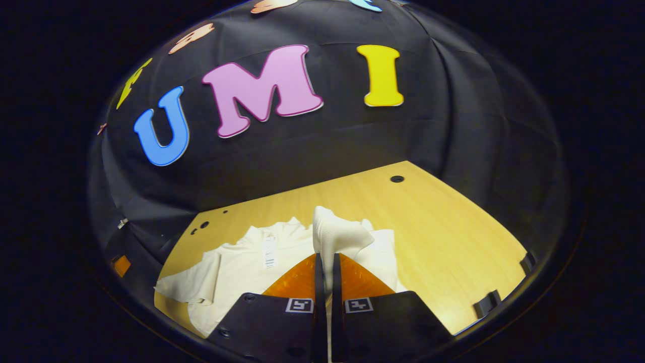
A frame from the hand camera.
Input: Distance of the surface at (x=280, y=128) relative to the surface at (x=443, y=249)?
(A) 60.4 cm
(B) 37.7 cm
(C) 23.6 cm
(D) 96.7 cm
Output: A
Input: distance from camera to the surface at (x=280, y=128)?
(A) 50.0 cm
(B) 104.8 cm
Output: A
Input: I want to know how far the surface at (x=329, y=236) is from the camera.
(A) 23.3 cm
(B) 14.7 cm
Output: B
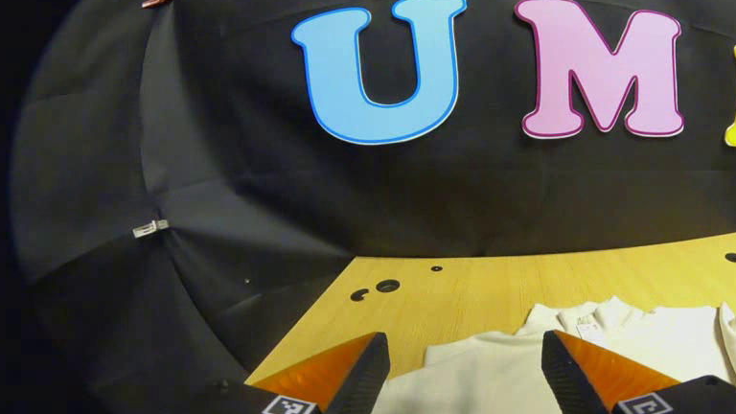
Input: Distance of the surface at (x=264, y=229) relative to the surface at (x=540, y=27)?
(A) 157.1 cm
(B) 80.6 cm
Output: B
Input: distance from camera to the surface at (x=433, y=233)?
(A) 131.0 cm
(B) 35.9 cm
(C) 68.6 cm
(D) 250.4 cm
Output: C
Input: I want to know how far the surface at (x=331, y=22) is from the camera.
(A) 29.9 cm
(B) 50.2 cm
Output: B
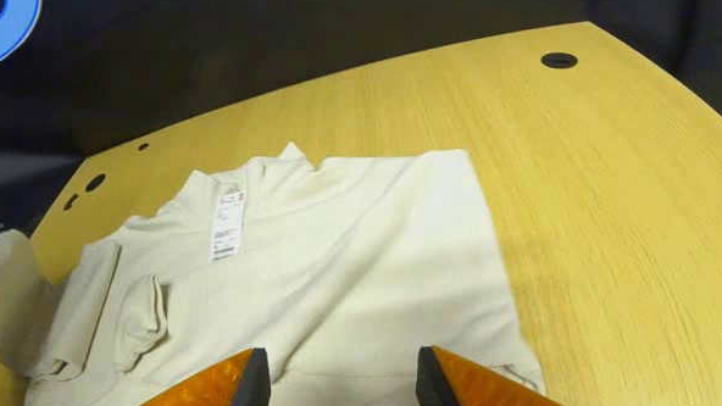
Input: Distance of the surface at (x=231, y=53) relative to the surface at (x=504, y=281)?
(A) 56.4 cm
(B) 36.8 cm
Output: A
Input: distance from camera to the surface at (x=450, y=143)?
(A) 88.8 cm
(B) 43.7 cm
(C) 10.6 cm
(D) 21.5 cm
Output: B
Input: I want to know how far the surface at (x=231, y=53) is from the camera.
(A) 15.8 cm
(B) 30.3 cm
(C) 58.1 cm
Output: C
